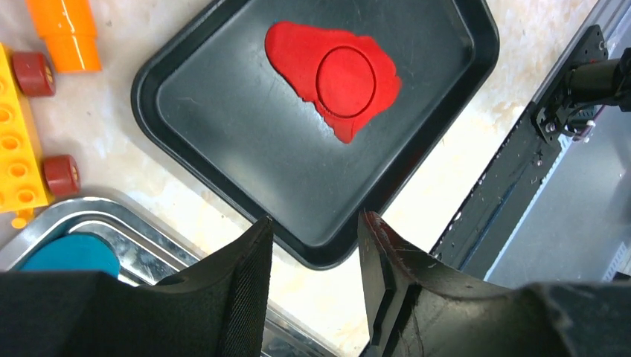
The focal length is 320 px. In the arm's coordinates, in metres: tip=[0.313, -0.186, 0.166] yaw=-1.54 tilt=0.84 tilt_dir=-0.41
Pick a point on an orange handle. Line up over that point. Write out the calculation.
Orange handle: pixel (62, 16)
Where the gripper would land: (245, 179)
Error right in the image ≈ -0.115 m
Error up in the image ≈ 0.108 m
Image right, in the arm's axes = (cos(yaw), sin(yaw)) = (cos(-1.54), sin(-1.54)) = (0.031, -1.000)
Image up, in the arm's axes = (-sin(yaw), cos(yaw)) = (1.000, 0.031)
Move = error right · image right + error up · image up = -0.115 · (0.031, -1.000) + 0.108 · (1.000, 0.031) = (0.104, 0.118) m
New position = tip + move = (0.313, -0.186) + (0.104, 0.118) = (0.417, -0.068) m
Distance to move = √(0.104² + 0.118²) = 0.157 m
Lined up to begin with (within 0.02 m)? 0.157 ≥ 0.02, so no
